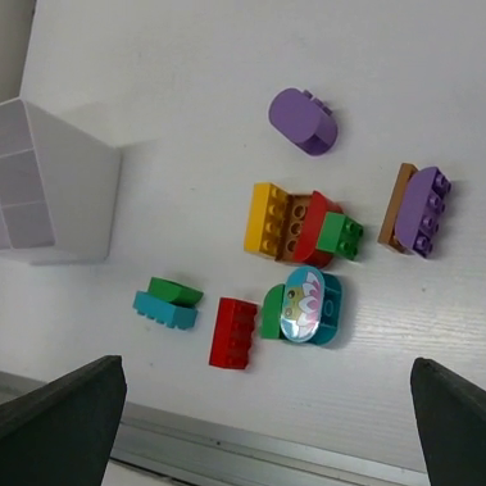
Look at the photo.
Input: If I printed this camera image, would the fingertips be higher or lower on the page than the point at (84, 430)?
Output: Higher.
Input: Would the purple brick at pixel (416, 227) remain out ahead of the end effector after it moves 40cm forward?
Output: No.
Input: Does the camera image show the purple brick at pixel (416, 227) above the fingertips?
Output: Yes.
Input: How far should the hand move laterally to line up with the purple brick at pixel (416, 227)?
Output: Right 0.098m.
